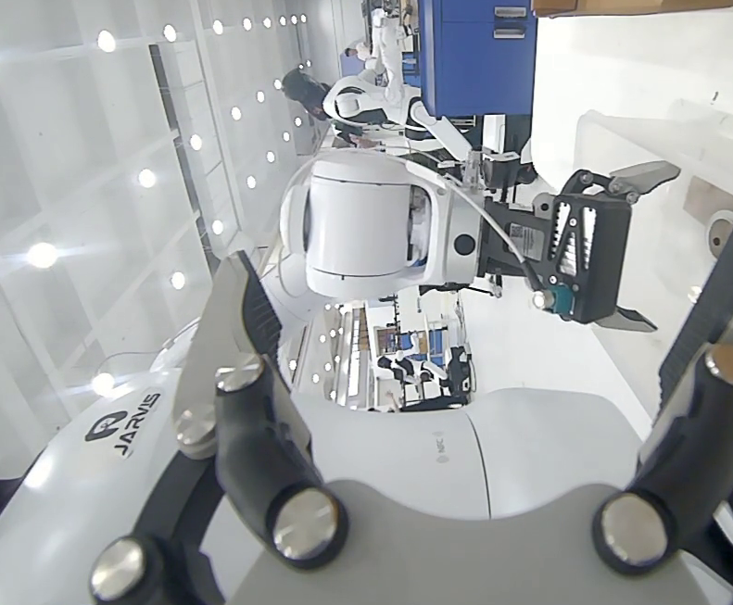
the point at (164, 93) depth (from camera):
5.584 meters
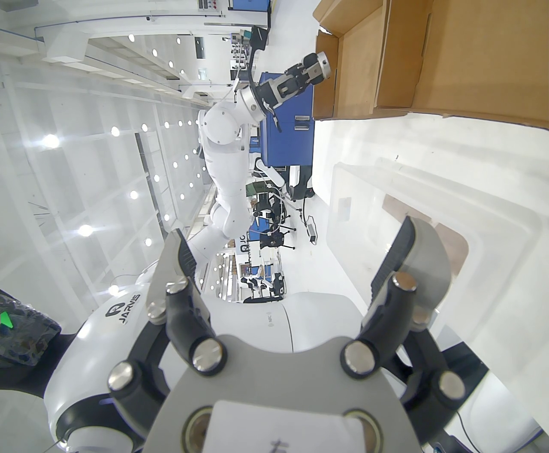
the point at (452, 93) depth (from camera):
0.262 meters
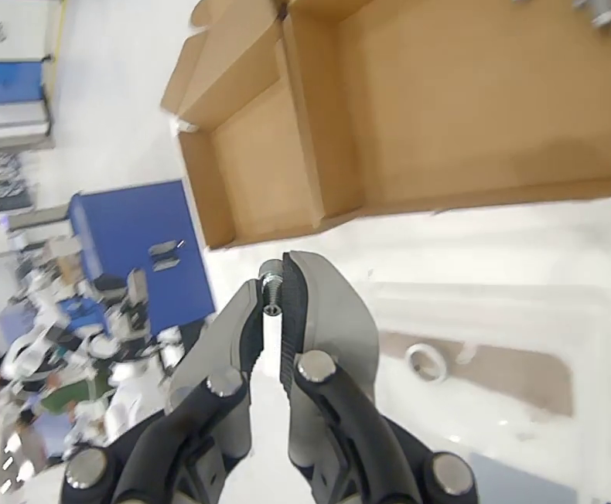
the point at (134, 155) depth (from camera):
3.029 meters
